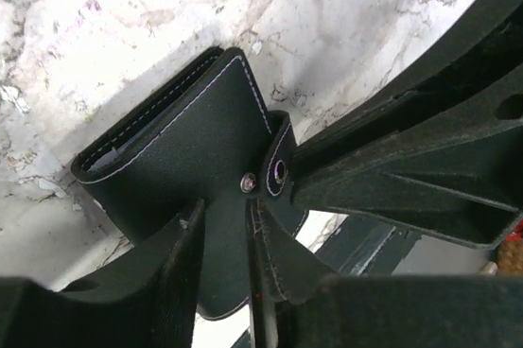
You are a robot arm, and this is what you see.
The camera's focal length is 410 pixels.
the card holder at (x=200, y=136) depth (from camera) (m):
0.15
